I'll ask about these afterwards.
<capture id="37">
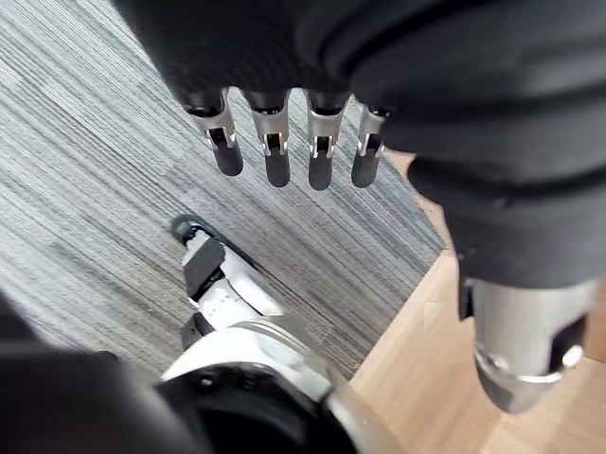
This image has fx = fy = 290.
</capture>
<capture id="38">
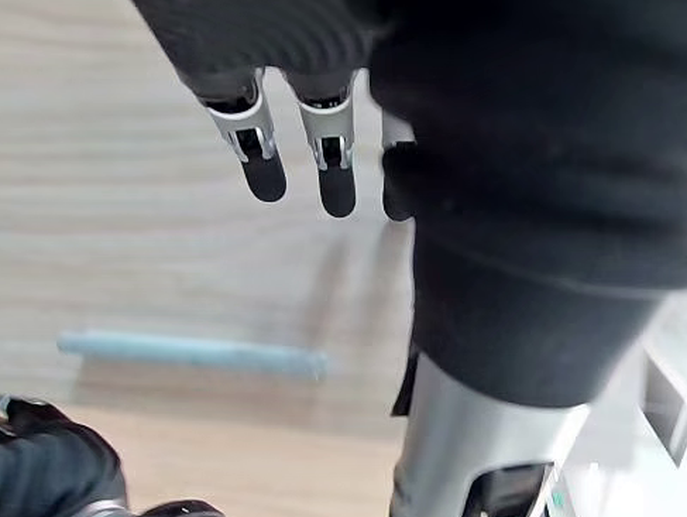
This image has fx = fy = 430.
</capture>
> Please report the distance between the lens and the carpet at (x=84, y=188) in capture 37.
Approx. 52.0 cm
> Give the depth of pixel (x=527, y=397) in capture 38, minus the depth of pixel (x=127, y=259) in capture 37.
-47.6 cm
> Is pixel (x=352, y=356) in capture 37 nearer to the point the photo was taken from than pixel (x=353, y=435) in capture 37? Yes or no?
No
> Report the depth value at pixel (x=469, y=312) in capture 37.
Approx. 6.3 cm
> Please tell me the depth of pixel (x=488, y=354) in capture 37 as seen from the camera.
Approx. 6.2 cm
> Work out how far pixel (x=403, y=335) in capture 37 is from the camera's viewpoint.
Approx. 63.9 cm
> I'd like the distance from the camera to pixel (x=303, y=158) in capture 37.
Approx. 63.0 cm
